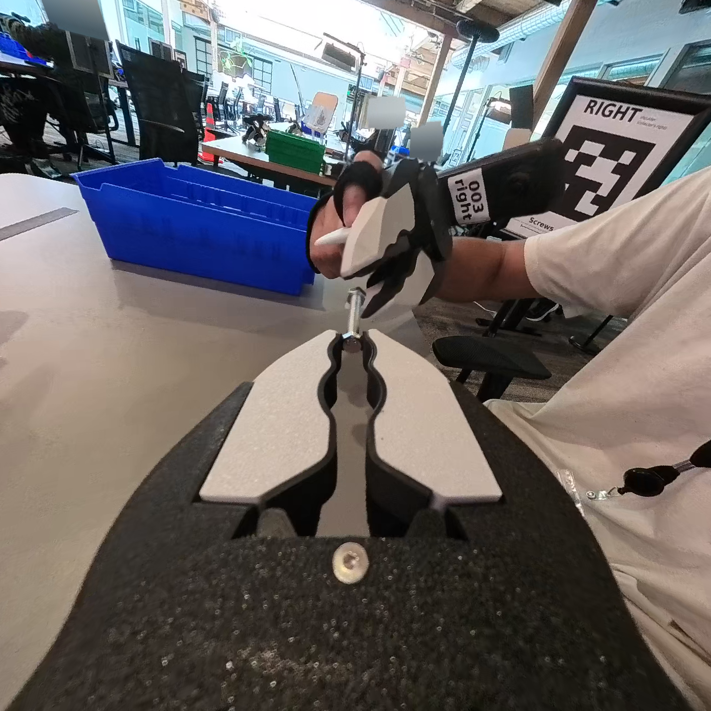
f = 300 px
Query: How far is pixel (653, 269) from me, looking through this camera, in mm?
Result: Approx. 337mm
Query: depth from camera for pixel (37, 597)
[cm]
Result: Approx. 15.2cm
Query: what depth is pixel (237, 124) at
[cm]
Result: Approx. 467.7cm
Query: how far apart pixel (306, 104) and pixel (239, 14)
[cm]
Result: Approx. 157.0cm
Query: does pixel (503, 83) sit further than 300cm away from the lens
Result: Yep
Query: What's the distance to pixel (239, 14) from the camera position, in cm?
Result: Approx. 459.7cm
